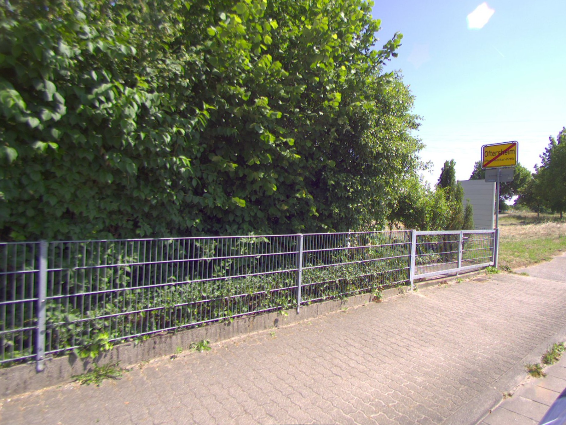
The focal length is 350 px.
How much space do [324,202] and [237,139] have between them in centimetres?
183

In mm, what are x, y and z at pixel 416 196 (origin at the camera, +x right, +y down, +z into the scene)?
(3183, -357, 8193)

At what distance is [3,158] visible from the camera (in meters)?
2.29

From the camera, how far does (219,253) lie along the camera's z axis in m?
4.25

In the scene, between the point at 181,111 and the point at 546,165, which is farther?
the point at 546,165

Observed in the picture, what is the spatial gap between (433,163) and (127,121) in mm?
4894

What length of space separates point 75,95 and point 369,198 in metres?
3.83

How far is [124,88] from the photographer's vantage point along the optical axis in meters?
2.48

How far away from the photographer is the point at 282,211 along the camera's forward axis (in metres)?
4.66

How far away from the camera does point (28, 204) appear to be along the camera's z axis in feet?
9.12

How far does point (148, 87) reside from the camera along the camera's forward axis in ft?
7.77

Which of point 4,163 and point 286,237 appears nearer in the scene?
point 4,163

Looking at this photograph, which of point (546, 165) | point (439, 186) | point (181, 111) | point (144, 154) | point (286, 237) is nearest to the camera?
point (144, 154)

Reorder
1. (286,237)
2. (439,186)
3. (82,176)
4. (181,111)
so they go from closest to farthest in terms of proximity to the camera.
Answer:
(82,176), (181,111), (286,237), (439,186)

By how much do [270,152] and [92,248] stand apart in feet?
6.75

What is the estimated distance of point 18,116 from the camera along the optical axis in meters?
2.27

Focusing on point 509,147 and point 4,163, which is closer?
point 4,163

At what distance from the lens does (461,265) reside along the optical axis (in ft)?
25.9

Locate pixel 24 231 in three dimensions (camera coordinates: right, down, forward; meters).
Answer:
(-2.01, 0.14, 2.84)

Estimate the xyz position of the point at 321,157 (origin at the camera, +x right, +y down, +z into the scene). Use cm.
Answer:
(54, -75, 495)

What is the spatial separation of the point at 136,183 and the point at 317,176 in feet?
8.93

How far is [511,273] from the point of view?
741cm

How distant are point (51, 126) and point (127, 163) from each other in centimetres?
54
